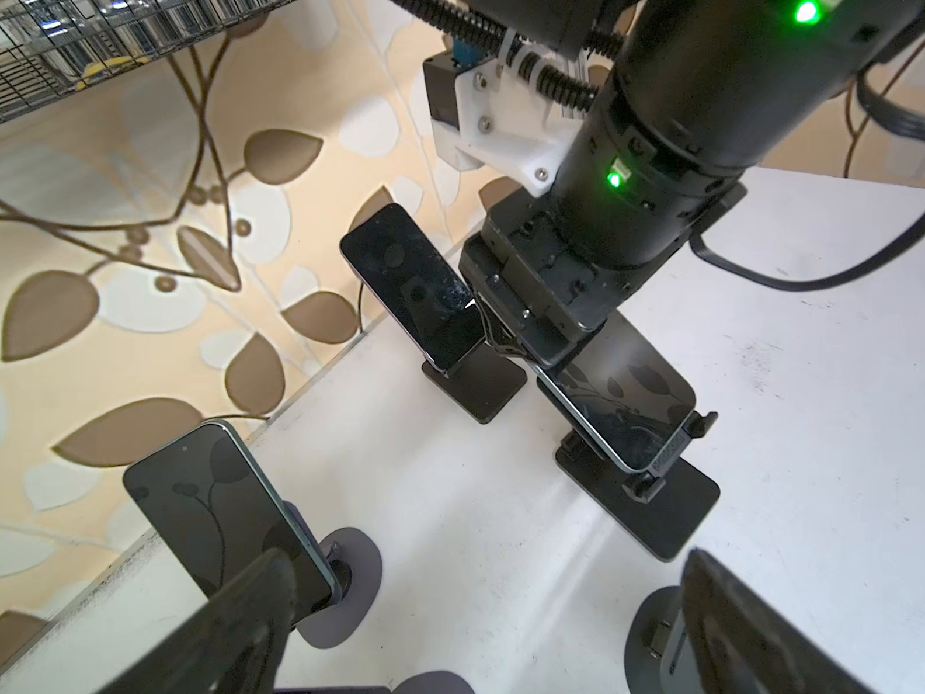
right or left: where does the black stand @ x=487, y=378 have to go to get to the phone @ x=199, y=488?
Left.
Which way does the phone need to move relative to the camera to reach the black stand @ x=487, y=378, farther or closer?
Farther.
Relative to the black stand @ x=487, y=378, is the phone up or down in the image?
Down.
